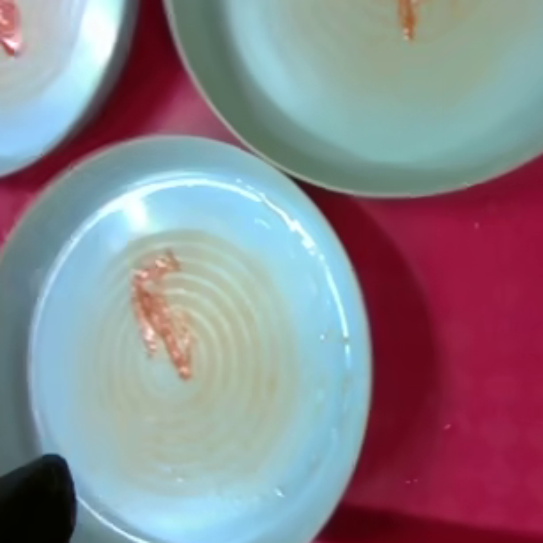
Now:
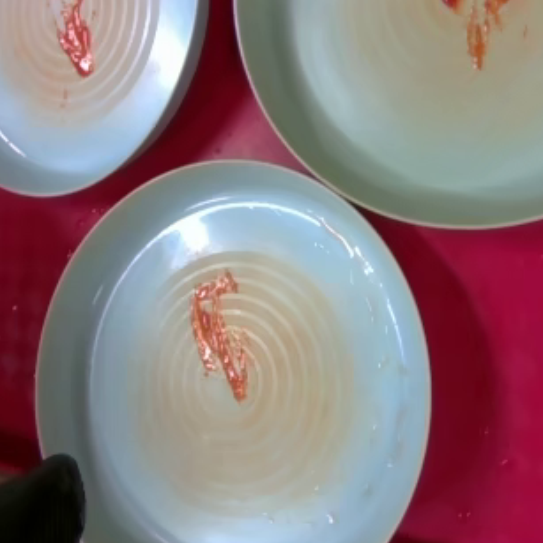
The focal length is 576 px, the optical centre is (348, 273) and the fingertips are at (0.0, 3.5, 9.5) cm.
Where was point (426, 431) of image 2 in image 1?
[368, 400]
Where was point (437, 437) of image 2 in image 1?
[380, 406]
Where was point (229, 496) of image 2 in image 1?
[174, 475]
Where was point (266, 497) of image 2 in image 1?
[212, 474]
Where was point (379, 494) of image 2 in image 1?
[324, 465]
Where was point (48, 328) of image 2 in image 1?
out of view
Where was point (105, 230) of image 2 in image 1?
[39, 214]
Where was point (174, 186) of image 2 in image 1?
[109, 166]
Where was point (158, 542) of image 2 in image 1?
[103, 525]
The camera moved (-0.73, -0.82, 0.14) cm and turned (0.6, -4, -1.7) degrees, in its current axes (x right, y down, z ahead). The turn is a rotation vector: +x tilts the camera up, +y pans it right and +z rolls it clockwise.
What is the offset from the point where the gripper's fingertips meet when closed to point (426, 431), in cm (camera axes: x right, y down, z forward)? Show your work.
Same point in image 1: (368, 400)
Lens distortion: small
Corrected for the turn = (368, 400) rotated by (-0.6, 4, 1.7) degrees = (405, 408)
Disparity in y = 408 - 431 = -23 px
Pixels from centre = 408 - 273 = 135 px
Depth = (focal length * move down - pixels from centre * move ahead) / disparity = (576 * (-0.82) - 135 * 0.14) / (-23) = (-472.32 - 18.9) / (-23) = -491.22 / (-23) = 21.4 cm
Right of the camera = (x - centre x) * depth / focal length = (426 - 348) * 21.4 / 576 = 2.9 cm
Down from the camera = (y - centre y) * depth / focal length = (431 - 273) * 21.4 / 576 = 5.9 cm
From the fingertips = (right, down, depth) - fingertips = (2.9, 5.9, 21.4) - (0.0, 3.5, 9.5) = (2.9, 2.4, 11.9) cm
Between the fingers? no
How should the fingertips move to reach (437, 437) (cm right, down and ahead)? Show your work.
Same point in image 1: (380, 406)
Lens distortion: small
Corrected for the turn = (380, 406) rotated by (-0.6, 4, 1.7) degrees = (417, 415)
Disparity in y = 415 - 437 = -22 px
Pixels from centre = 415 - 273 = 142 px
Depth = (focal length * move down - pixels from centre * move ahead) / disparity = (576 * (-0.82) - 142 * 0.14) / (-22) = (-472.32 - 19.88) / (-22) = -492.2 / (-22) = 22.4 cm
Right of the camera = (x - centre x) * depth / focal length = (437 - 348) * 22.4 / 576 = 3.5 cm
Down from the camera = (y - centre y) * depth / focal length = (437 - 273) * 22.4 / 576 = 6.4 cm
From the fingertips = (right, down, depth) - fingertips = (3.5, 6.4, 22.4) - (0.0, 3.5, 9.5) = (3.5, 2.9, 12.9) cm
Between the fingers? no
